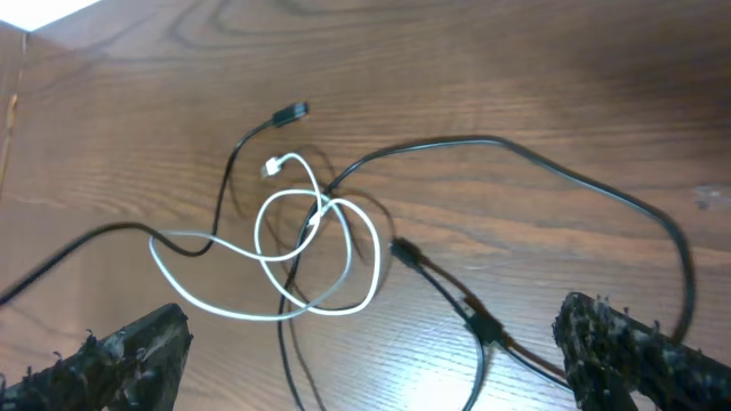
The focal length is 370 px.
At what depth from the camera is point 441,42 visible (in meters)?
0.302

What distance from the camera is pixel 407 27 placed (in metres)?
0.319

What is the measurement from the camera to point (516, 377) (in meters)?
0.248

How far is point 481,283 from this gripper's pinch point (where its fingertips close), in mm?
193

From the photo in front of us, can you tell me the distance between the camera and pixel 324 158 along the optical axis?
0.347 meters

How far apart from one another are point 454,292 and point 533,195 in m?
0.090

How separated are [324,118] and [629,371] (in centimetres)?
31.7

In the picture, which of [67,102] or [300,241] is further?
[67,102]

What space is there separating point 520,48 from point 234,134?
297mm

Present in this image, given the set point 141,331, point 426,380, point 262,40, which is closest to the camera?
point 141,331

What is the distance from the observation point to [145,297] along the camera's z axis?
18.22 inches

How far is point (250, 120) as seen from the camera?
40.3 centimetres

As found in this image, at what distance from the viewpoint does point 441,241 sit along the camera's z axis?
285 mm

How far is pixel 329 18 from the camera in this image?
0.363m

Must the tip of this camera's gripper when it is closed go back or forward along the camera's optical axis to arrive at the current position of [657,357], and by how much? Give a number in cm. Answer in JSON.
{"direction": "back", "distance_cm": 2.9}

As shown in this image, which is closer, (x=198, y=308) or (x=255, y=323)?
(x=255, y=323)

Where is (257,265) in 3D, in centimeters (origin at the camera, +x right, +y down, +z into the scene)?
(-10.6, 6.2, 37.5)

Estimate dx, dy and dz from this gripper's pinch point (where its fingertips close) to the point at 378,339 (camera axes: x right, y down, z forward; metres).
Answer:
(0.014, 0.076, 0.206)

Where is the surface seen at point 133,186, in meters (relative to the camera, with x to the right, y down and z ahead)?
(-0.313, -0.024, 0.503)

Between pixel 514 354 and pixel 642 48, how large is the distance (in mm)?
215

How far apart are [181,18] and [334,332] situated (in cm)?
45.1

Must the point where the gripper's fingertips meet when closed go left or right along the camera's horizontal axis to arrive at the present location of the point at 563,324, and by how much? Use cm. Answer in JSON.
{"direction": "right", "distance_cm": 5.1}

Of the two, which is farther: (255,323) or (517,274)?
(255,323)

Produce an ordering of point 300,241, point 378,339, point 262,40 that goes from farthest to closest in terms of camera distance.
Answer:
point 262,40 → point 300,241 → point 378,339

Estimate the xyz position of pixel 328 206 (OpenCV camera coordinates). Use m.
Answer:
(-0.030, 0.002, 0.335)

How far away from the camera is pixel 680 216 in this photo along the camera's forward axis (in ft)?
0.706

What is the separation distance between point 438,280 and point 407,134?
12.1cm
